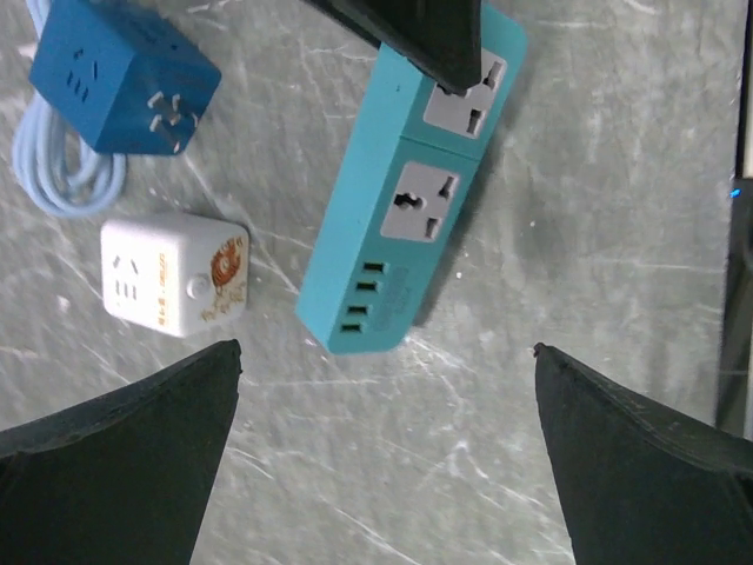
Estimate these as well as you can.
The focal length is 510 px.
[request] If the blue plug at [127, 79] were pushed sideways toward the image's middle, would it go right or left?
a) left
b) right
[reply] b
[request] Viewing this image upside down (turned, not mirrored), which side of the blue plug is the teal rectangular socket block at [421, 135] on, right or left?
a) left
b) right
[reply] a
